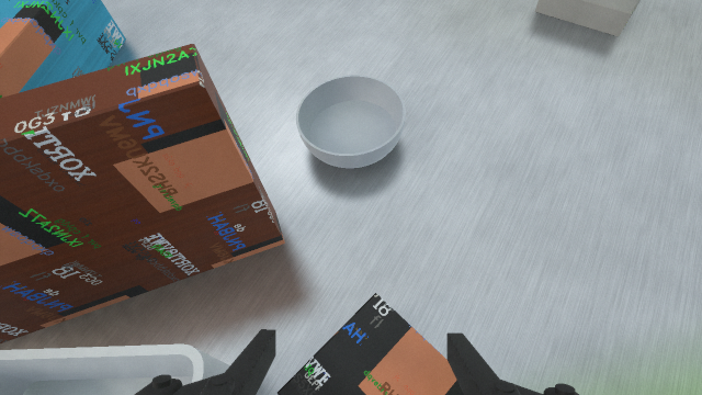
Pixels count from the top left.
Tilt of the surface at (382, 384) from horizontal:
0°
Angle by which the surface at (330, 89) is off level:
83°
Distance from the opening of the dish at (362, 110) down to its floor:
2 cm
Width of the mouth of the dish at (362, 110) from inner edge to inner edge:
7 cm
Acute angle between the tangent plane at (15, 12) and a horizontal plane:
0°
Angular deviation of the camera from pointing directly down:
32°
